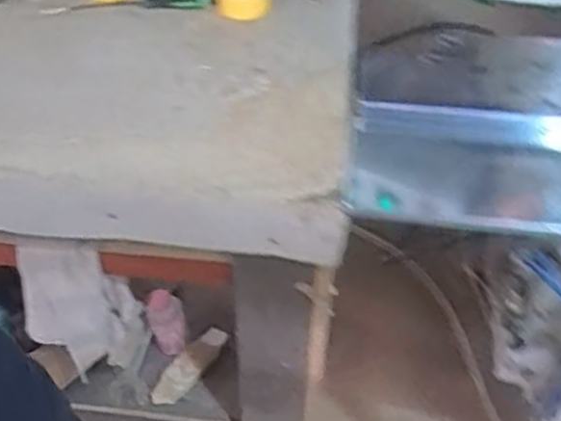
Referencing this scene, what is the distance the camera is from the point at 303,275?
85.5cm

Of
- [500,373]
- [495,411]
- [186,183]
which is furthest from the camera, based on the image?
[495,411]

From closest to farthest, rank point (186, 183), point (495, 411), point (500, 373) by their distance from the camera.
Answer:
point (186, 183) → point (500, 373) → point (495, 411)

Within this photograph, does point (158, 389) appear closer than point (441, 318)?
Yes

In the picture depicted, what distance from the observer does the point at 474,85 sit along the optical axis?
2.929 ft

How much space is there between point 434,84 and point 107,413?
0.803 meters

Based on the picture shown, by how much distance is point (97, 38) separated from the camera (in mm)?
929

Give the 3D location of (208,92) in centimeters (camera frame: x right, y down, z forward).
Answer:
(-8.6, -14.0, 85.4)

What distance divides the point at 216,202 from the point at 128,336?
0.409m

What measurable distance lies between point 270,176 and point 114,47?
0.972 ft

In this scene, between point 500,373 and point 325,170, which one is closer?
point 325,170

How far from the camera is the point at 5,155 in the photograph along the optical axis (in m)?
0.819

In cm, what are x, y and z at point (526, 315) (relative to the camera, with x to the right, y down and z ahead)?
(28.4, 12.2, 87.9)

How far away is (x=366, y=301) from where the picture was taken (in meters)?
1.746

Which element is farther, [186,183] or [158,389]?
[158,389]

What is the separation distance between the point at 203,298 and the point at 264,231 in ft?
1.613

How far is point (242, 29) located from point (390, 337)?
1.029 m

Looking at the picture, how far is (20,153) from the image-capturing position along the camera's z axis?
2.697 feet

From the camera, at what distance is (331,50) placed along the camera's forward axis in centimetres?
86.2

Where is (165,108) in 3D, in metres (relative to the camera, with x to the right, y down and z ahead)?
(-0.133, -0.119, 0.828)

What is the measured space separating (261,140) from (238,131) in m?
0.030

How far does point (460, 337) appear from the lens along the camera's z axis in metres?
1.698

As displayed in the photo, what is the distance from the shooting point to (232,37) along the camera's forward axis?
91.1 cm
